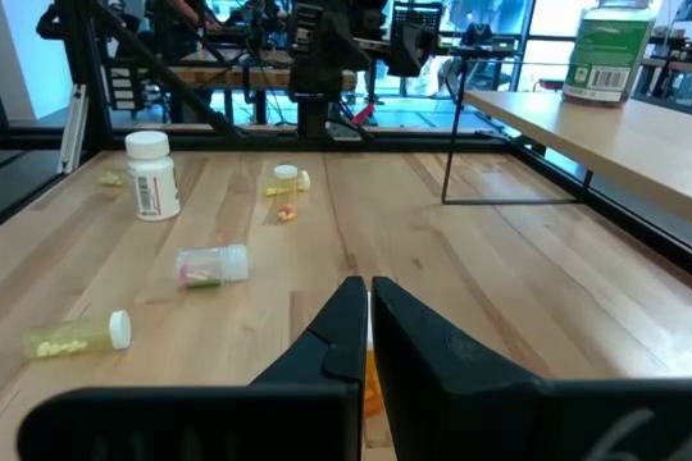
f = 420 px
Query: wondering how long the white bottle at column 154, row 192 is
No need to be exact. Tell me briefly.
Result: around 101 millimeters
Query: In this picture, how far from the camera is the white bottle at column 154, row 192? No need to be exact. Tell me briefly.
Result: Around 467 millimeters.
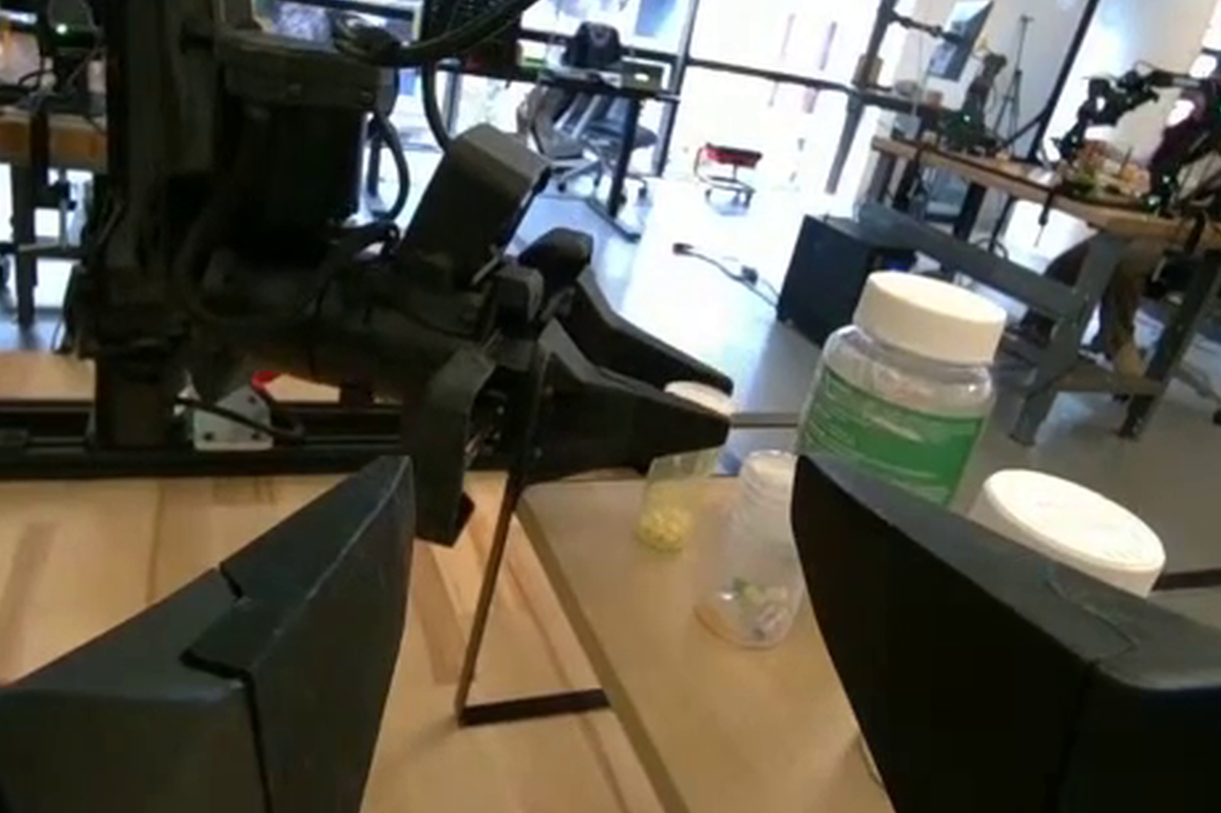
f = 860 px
Query: In this picture, how far from the camera is the white cap at column 923, row 316? No need to be exact. Tell me briefly.
Result: Around 299 millimeters.
